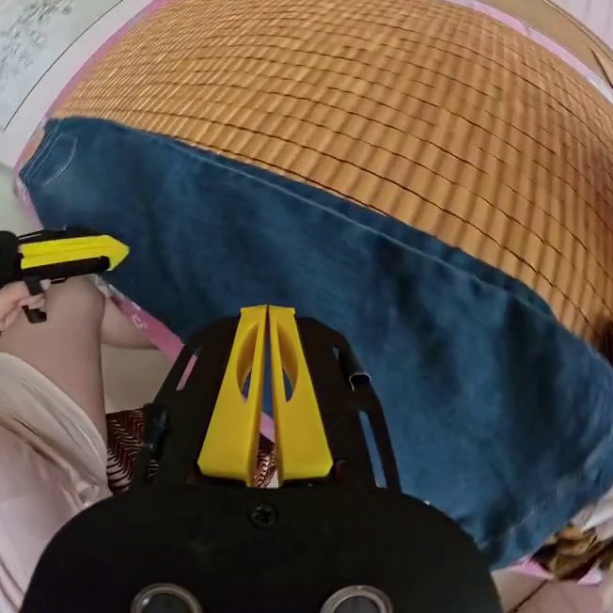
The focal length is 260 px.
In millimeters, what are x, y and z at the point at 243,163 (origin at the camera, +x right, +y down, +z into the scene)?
(-68, -164, 270)

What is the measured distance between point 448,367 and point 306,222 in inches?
7.41

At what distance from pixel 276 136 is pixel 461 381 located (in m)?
0.33

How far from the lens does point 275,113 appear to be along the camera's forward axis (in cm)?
28.5

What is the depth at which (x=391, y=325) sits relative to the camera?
235 mm

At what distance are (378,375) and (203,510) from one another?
0.21 m

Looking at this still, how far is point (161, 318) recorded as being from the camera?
279mm

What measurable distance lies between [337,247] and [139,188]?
274 mm

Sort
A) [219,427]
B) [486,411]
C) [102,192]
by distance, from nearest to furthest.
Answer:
[219,427] < [486,411] < [102,192]

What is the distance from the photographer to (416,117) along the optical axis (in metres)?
0.27

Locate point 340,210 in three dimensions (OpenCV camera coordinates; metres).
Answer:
(0.034, -0.091, 0.242)

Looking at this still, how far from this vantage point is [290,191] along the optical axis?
251 mm

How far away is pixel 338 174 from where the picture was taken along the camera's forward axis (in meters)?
0.26

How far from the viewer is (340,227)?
9.41 inches

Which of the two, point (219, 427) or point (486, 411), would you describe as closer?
point (219, 427)

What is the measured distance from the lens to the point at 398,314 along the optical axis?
0.23 metres

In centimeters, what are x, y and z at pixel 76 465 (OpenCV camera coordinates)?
(-27.9, 20.3, 21.0)

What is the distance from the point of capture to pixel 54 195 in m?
0.32

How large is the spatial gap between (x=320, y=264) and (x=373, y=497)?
0.695 feet

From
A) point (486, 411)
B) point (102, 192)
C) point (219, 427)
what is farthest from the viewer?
point (102, 192)

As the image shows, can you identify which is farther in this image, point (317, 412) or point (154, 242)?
point (154, 242)

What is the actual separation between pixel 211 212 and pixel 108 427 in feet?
1.43

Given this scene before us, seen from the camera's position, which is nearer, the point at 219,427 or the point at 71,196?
the point at 219,427
